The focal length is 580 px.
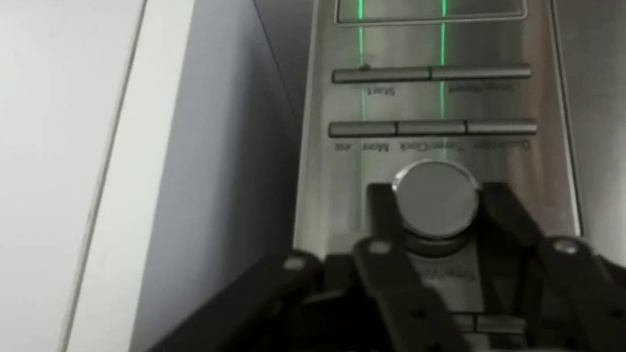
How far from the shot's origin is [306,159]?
0.20 meters

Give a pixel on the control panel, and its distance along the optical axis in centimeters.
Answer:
(334,190), 19.4 centimeters

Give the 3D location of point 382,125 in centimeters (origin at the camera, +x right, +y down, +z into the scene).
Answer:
(2.4, -1.8, 20.1)

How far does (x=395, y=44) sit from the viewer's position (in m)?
0.21

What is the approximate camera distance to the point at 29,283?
184 mm

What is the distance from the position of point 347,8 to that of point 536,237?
127 mm

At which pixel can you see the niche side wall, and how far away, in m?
(207,134), 0.234 m

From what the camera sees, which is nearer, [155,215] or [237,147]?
[155,215]

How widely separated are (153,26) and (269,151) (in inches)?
4.84

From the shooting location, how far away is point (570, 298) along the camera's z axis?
3.96 inches

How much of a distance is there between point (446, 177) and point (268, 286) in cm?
7.8

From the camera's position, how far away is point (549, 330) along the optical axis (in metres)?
0.12

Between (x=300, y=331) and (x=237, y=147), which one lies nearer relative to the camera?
(x=300, y=331)

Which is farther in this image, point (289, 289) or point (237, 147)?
point (237, 147)

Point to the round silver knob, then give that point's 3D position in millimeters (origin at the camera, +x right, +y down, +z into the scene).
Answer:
(436, 200), at (36, 7, 167)

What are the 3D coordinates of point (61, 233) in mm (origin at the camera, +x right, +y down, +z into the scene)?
(-81, 18, 189)

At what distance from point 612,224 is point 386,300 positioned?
0.11m

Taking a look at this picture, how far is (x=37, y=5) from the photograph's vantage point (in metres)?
0.23

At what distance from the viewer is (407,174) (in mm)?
174

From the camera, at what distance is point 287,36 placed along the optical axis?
32.8 centimetres
